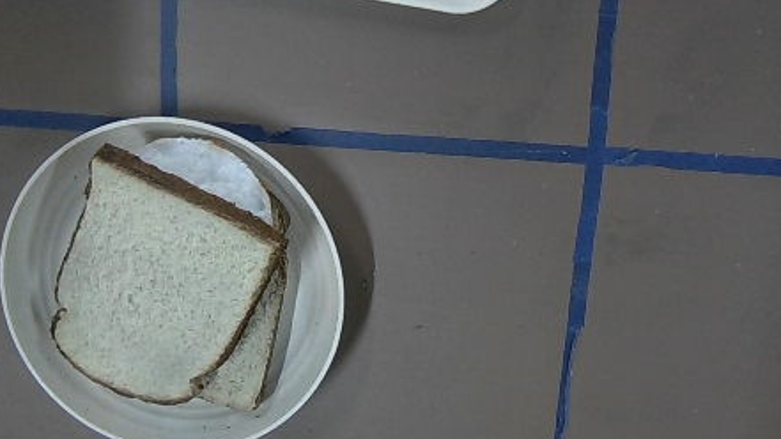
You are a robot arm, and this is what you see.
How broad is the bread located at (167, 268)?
About 4 inches.
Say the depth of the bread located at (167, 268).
About 18 inches.
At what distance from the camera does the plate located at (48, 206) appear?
About 19 inches.
